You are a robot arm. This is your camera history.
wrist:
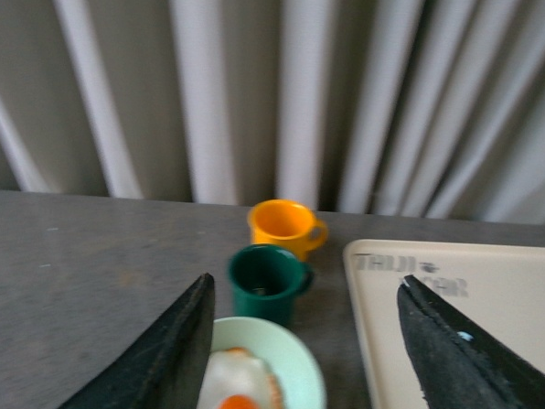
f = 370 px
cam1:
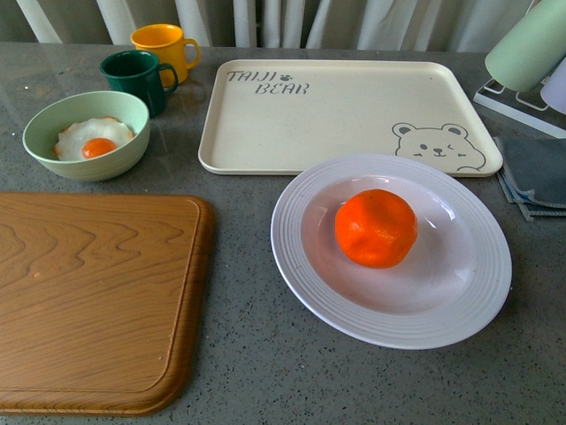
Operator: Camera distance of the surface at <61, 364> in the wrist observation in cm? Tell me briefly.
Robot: Estimated at 33.7 cm.
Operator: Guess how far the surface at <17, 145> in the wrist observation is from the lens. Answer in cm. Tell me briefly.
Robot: It's about 50.8 cm away.
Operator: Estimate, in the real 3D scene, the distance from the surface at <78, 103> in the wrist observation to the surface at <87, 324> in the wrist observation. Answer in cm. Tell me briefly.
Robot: My estimate is 31.3 cm.
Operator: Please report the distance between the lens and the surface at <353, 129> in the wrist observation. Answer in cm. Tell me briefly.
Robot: Maybe 49.5 cm.
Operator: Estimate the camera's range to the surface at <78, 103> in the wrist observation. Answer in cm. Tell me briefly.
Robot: That's 51.5 cm.
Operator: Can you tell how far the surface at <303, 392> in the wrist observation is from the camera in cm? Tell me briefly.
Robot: Around 28.9 cm.
